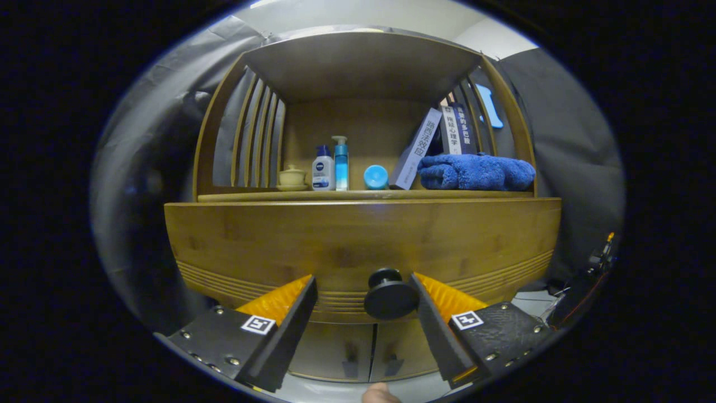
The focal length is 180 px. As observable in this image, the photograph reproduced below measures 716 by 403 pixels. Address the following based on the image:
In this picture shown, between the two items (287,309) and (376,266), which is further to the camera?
(376,266)

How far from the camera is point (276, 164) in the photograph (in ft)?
1.622

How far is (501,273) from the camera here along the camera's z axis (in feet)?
0.541

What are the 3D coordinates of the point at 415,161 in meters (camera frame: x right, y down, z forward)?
(0.116, -0.120, 0.380)

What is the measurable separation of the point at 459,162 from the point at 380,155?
1.201 feet

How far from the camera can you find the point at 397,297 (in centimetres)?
11.8

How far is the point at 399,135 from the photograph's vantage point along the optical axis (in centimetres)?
54.0

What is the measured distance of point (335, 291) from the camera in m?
0.156

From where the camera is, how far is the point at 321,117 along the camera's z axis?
524mm

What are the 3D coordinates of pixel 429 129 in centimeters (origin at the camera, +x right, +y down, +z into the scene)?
(15.8, -21.4, 37.3)

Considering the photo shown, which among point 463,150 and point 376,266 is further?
point 463,150

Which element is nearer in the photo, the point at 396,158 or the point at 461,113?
the point at 461,113

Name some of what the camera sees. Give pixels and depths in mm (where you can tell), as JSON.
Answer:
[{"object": "round black knob", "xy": [390, 295], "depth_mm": 119}, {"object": "blue pump bottle", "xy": [340, 162], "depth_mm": 471}, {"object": "folded blue towel", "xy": [475, 173], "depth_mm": 197}, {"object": "saucer", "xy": [292, 188]}, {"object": "countertop", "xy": [358, 195]}, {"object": "blue round lid", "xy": [376, 177], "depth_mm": 227}]

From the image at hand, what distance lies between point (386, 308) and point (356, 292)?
45mm

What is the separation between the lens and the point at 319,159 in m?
0.449

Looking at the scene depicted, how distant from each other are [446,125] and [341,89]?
1.114 ft

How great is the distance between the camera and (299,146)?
532mm

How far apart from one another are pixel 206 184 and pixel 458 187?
373 millimetres
